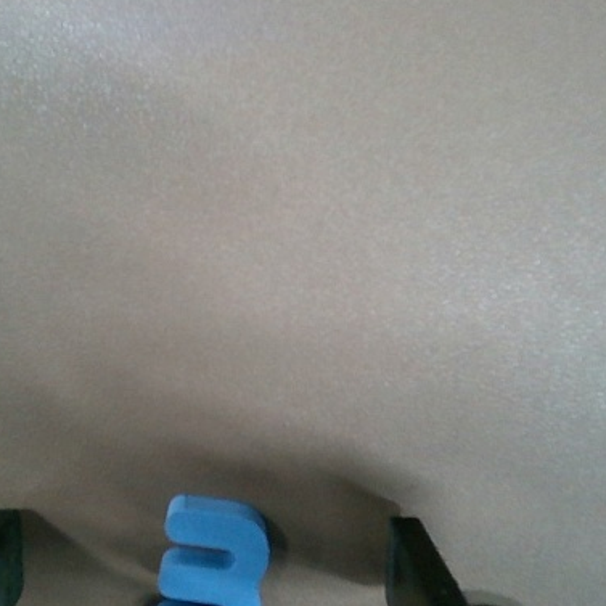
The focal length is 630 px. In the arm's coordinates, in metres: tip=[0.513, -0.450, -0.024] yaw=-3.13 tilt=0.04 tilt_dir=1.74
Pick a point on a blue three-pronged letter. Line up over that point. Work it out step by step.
Blue three-pronged letter: pixel (209, 582)
Going straight down, the gripper lands at: (205, 546)
Gap right in the picture ≈ 0.002 m
Gap up in the picture ≈ 0.004 m
Picture right, in the arm's axes = (cos(yaw), sin(yaw)) = (cos(-3.13), sin(-3.13)) = (-1.000, -0.012)
Picture up, in the arm's axes = (-sin(yaw), cos(yaw)) = (0.012, -1.000)
Move = gap right × picture right + gap up × picture up = 0.002 × (-1.000, -0.012) + 0.004 × (0.012, -1.000) = (-0.002, -0.004) m
Target = tip + move = (0.513, -0.450) + (-0.002, -0.004) = (0.511, -0.454) m
Length of the move = √((-0.002)² + (-0.004)²) = 0.004 m
Lined up to begin with (within 0.02 m)? 0.004 < 0.02, so yes
